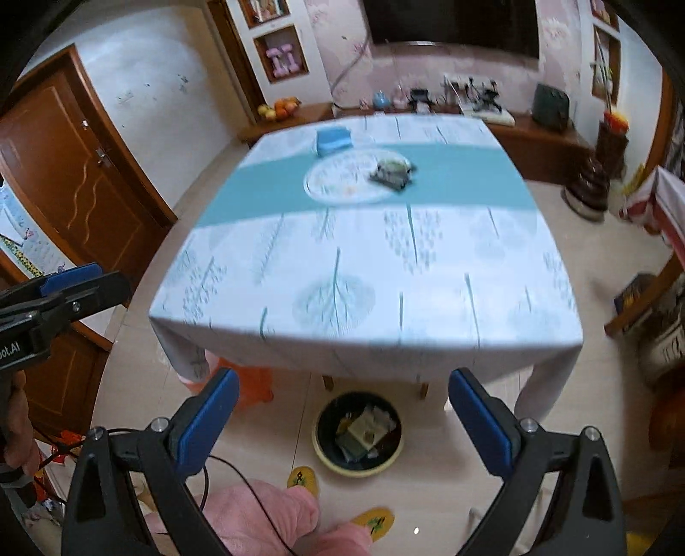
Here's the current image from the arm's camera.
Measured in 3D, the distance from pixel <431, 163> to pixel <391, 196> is 5.2 inches.
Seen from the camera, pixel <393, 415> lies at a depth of 25.0 inches.
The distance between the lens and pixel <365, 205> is 15.6 inches.
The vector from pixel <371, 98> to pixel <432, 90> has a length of 16.6 inches.
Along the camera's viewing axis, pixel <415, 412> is 31.5 inches out.
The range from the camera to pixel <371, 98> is 55.6 inches.
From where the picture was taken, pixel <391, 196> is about 15.6 inches away.
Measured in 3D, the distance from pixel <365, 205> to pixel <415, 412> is 27.8 inches.
